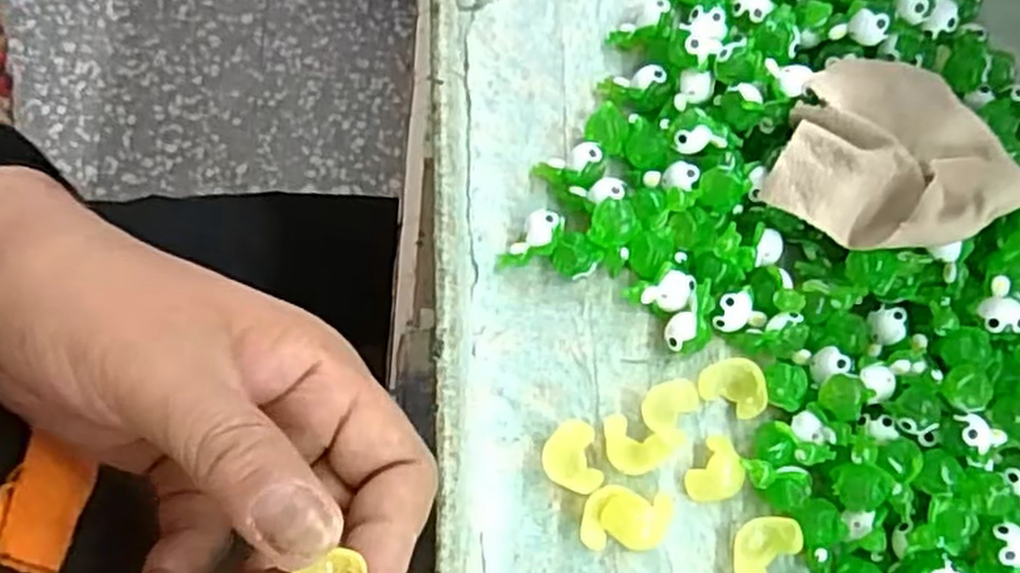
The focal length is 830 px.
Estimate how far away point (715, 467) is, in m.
0.27
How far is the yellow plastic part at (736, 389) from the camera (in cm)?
28.4
